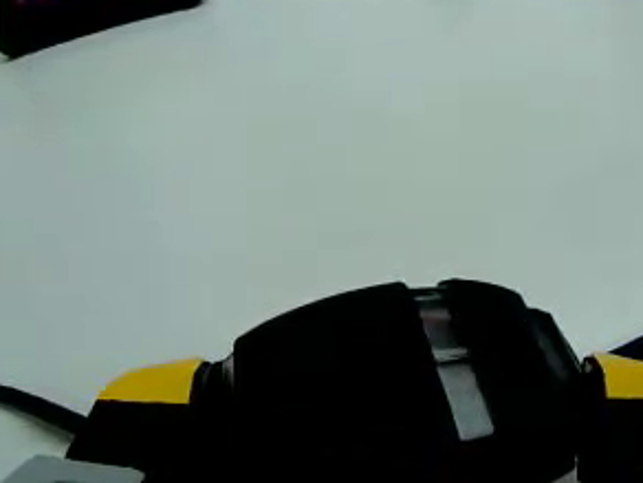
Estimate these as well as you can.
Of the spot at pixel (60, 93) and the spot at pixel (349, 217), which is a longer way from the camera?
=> The spot at pixel (60, 93).
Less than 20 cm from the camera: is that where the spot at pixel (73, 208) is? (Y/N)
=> N.
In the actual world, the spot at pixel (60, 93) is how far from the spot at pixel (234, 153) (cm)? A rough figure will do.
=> 19 cm.
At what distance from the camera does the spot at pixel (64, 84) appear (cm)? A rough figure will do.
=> 33 cm.
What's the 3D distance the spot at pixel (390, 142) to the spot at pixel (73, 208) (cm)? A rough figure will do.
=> 18 cm.
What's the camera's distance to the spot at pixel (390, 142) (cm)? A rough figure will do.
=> 25 cm.
